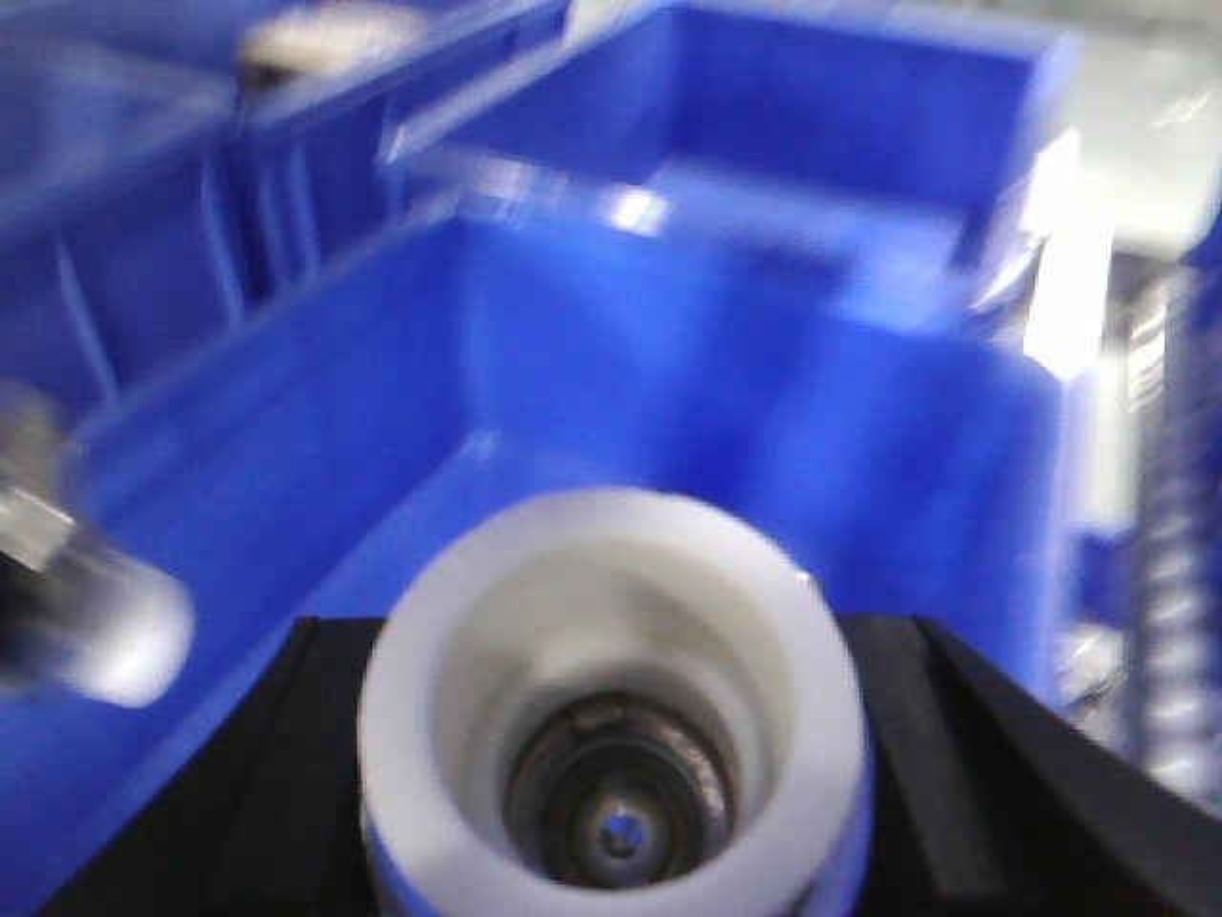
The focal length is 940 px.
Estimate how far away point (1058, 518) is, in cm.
32.3
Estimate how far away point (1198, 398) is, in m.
0.628
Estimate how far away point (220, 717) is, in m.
0.405
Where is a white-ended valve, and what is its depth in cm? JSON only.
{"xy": [613, 725], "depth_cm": 10.7}
